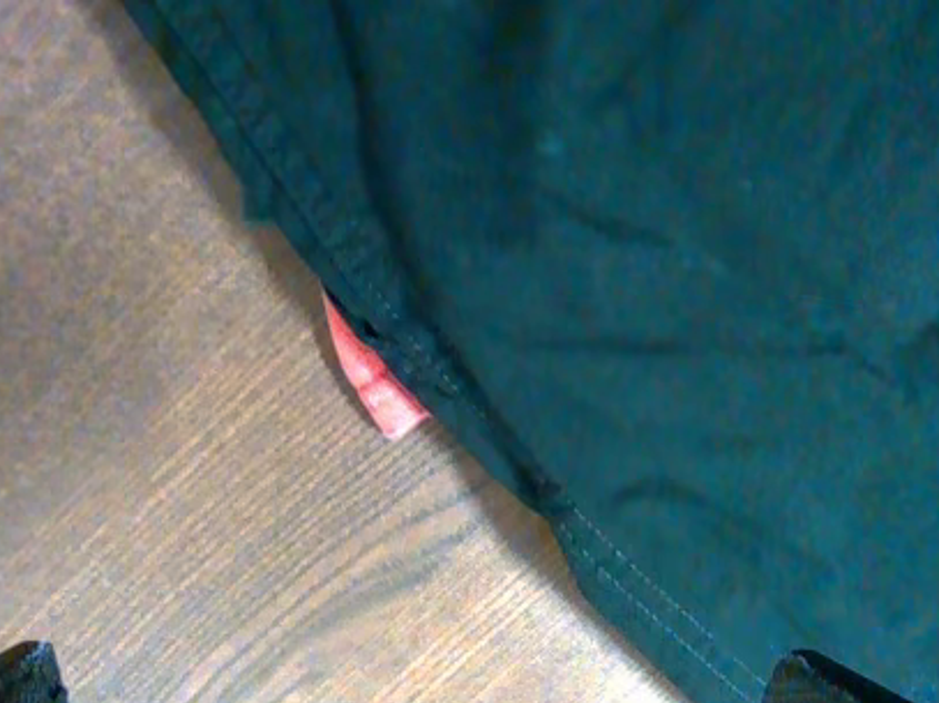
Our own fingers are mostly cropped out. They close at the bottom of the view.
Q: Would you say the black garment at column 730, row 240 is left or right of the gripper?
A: right
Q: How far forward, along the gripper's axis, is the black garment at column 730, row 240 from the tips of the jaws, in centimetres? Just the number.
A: 13.2
